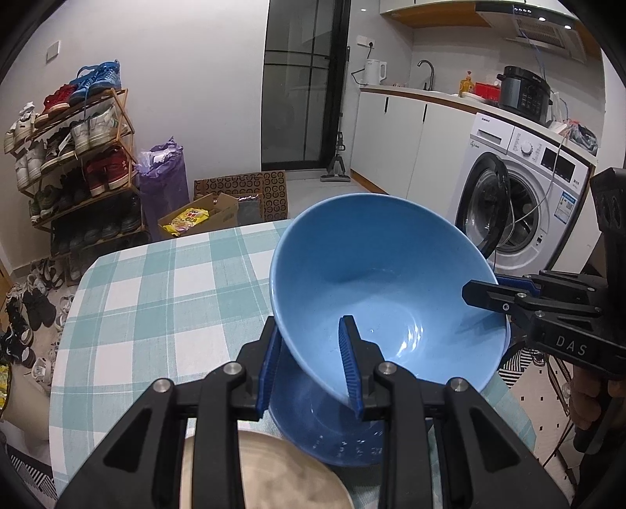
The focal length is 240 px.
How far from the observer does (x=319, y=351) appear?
15.0 centimetres

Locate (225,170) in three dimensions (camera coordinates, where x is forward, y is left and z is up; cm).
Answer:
(113.6, 44.5, 46.6)

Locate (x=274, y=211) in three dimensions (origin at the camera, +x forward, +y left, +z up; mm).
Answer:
(1284, 202, 266)

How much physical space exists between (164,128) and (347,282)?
3.835ft

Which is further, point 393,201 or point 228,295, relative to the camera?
point 228,295

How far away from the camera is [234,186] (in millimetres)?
1149

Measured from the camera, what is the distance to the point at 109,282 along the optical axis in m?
0.354

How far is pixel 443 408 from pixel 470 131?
52.94 inches

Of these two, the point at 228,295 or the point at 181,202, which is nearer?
the point at 228,295

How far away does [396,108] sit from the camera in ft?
4.431

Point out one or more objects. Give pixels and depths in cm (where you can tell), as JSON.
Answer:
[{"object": "beige plate", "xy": [265, 469]}, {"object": "shoe rack", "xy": [80, 159]}, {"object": "large light-blue bowl", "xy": [384, 289], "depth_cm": 21.1}, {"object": "green-and-white checked table", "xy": [156, 298], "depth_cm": 34.7}, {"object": "washing machine", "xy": [521, 204]}]

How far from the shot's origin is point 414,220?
0.642 feet

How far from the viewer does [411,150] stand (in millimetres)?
1357

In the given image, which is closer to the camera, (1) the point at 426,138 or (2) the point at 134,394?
(2) the point at 134,394

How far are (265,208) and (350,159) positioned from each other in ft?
3.864

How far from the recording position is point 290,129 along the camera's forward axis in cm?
173.4

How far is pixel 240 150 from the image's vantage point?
110.3 centimetres
